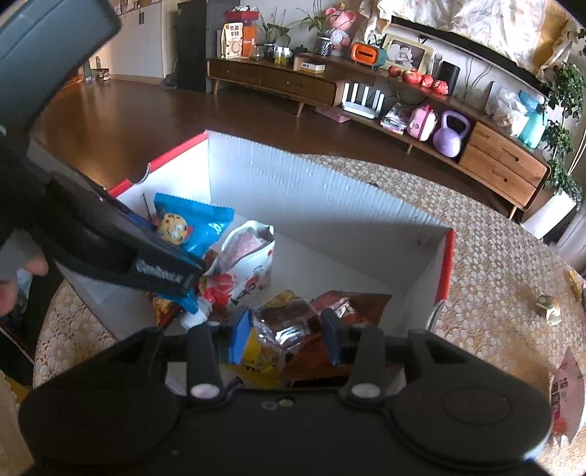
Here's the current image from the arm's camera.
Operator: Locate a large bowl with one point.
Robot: The camera can't see the large bowl from here.
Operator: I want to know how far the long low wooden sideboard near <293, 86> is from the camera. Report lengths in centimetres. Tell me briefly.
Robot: Close to 160 cm.
